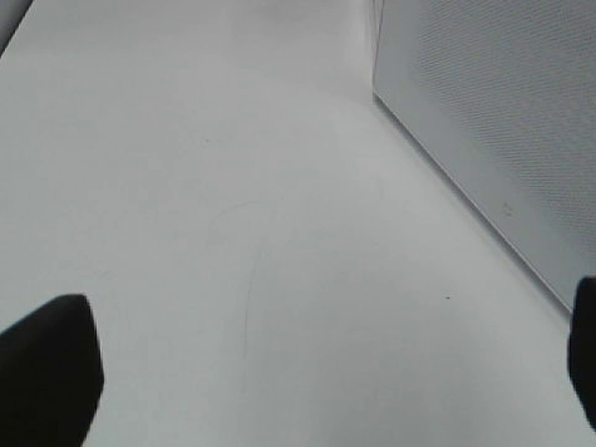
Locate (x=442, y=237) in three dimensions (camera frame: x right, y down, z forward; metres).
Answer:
(0.106, 0.011, 0.452)

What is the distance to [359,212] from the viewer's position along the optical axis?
0.466m

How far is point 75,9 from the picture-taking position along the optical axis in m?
0.628

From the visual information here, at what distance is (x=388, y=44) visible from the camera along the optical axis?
0.486m

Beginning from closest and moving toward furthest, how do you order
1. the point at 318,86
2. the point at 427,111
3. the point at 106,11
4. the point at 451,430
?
1. the point at 451,430
2. the point at 427,111
3. the point at 318,86
4. the point at 106,11

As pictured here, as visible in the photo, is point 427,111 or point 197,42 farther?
point 197,42

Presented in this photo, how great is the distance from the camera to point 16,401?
0.312ft

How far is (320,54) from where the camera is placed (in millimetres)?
587

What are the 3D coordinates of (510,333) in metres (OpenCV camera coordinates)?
(0.139, 0.072, 0.403)

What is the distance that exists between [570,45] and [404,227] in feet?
0.593

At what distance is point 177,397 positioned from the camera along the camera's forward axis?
377mm

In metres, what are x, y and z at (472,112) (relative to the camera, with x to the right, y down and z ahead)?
(0.120, -0.076, 0.418)

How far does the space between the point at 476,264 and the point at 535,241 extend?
1.74 inches

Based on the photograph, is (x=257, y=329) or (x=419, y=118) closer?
(x=257, y=329)

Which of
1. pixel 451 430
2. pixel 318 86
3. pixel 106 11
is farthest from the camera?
pixel 106 11

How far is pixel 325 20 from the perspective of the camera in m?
0.622

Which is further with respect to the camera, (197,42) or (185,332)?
(197,42)

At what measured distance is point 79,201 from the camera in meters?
0.472

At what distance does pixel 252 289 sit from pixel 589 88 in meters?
0.242

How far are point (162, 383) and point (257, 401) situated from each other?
2.30 inches

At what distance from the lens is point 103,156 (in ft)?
1.648

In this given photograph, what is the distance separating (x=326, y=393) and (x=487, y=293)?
0.133m

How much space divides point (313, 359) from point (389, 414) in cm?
5.7
